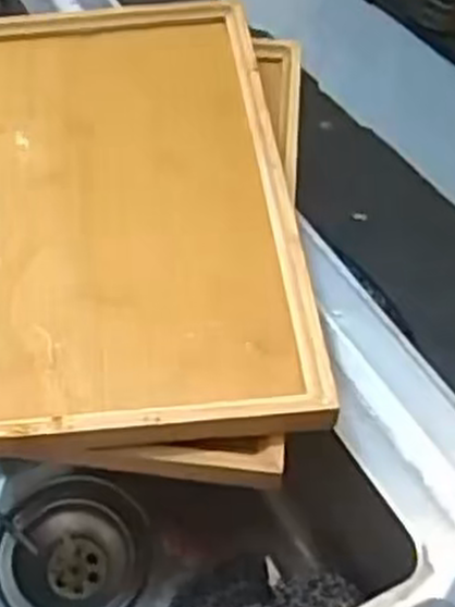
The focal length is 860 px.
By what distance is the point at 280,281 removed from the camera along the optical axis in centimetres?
52.6

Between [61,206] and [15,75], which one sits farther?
[15,75]

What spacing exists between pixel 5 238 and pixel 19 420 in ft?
0.46

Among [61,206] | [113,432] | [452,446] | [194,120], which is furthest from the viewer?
[194,120]

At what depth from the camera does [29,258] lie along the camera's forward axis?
52.5 centimetres

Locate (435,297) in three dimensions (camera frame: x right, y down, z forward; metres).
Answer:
(0.363, -0.012, 1.563)

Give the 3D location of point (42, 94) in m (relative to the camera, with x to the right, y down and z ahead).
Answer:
(-0.134, -0.153, 0.611)

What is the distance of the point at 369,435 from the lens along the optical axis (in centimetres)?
50.3

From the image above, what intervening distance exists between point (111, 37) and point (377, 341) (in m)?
0.31

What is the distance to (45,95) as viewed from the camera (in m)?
0.61

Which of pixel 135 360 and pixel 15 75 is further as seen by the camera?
pixel 15 75

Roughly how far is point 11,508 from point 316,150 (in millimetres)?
1302

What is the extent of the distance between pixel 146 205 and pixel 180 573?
0.26 metres

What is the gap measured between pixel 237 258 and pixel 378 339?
0.323ft

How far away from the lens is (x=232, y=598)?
0.55 m

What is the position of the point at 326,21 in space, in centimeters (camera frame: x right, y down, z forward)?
(24.4, -70.8, 216.4)

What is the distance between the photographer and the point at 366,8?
7.078 ft

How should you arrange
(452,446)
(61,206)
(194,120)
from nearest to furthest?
(452,446), (61,206), (194,120)

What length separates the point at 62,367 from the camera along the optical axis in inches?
18.57

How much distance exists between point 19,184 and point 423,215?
1242 millimetres

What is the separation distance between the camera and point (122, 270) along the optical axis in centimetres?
52.5

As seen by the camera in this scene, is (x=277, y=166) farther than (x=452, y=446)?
Yes

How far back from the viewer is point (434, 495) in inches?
18.86
